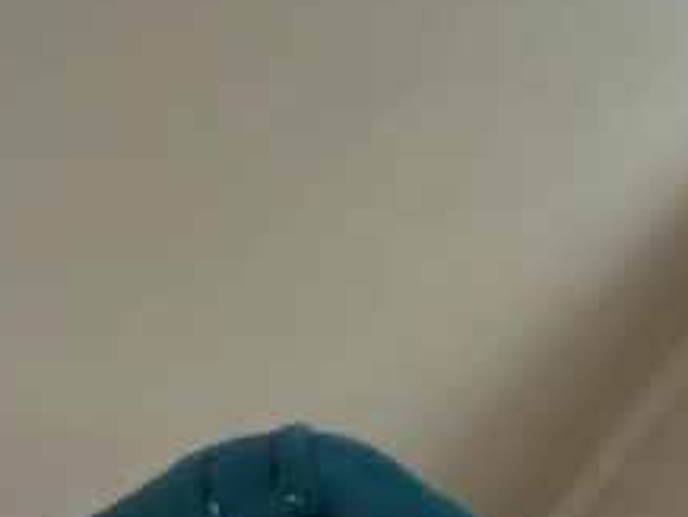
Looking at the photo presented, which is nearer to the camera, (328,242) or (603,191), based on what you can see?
(328,242)

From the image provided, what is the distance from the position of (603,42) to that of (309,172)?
20.0cm

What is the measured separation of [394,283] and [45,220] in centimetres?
22.9

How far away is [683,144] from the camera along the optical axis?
701 mm

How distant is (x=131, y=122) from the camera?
1.331 ft

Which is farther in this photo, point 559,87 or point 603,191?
point 603,191

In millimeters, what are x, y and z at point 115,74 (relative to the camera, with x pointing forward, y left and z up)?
(388, 84, 69)

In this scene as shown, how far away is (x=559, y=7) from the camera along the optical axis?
526mm

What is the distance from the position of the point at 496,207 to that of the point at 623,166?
0.119 metres

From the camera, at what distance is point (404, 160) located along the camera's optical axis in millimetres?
523

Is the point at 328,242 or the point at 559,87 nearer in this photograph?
the point at 328,242

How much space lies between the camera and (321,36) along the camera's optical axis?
438 millimetres

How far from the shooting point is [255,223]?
0.486m

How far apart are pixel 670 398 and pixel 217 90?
2.041 ft

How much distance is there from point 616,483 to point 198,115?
651 mm

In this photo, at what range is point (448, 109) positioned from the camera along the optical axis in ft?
1.705

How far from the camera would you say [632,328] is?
83.8 centimetres

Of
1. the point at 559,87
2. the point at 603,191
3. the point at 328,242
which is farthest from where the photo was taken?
the point at 603,191

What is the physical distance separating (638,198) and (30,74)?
18.28 inches

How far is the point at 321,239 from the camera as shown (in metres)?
0.522

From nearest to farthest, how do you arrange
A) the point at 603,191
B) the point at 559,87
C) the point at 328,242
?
the point at 328,242 → the point at 559,87 → the point at 603,191

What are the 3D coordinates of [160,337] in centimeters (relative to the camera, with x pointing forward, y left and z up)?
(49.6, 8.6, -3.7)

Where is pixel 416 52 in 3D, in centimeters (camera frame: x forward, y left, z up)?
(48.1, -3.5, 9.7)
